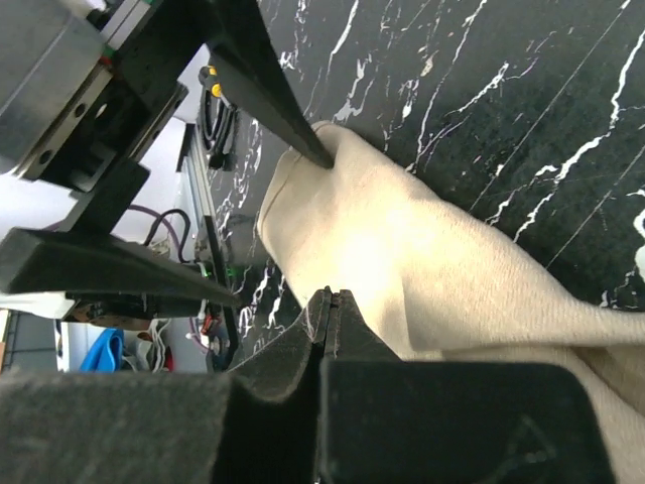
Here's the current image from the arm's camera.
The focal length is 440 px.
(1) Order the spot at pixel x=310, y=30 and the spot at pixel x=205, y=297 by distance to the camera: which is closest?
Solution: spot at pixel x=205, y=297
(2) Order the spot at pixel x=254, y=276 and the spot at pixel x=60, y=263 by distance to the camera: which is closest?
Solution: spot at pixel x=60, y=263
(3) Order the spot at pixel x=152, y=48 and the spot at pixel x=368, y=269 by distance to the camera: which is closest?
Solution: spot at pixel x=152, y=48
(4) Looking at this photo, what's the depth of the spot at pixel x=503, y=157 (mm)? Roughly is fine.
Solution: 160
(5) The spot at pixel x=368, y=269 is how far from the spot at pixel x=310, y=30 (mm)? Roughly is fine.
Solution: 209
(6) How far apart are the spot at pixel x=152, y=48 and the spot at pixel x=254, y=276 in real space, point to point (mm)? Roughly is fine.
Solution: 255
